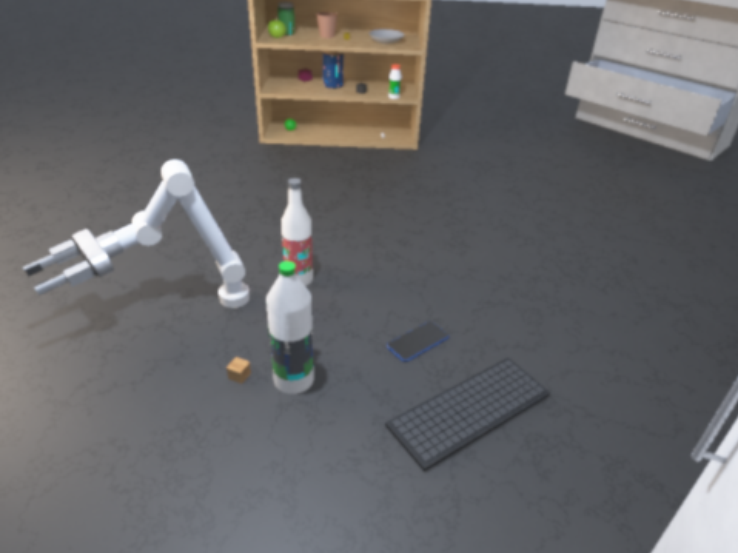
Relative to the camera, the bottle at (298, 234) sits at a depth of 144 centimetres.
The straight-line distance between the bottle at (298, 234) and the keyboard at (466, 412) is 61 centimetres.
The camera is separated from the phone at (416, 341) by 136 centimetres.
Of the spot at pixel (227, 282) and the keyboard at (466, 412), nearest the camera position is the keyboard at (466, 412).
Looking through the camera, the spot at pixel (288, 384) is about 121 centimetres away.
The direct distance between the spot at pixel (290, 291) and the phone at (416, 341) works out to 41 centimetres.
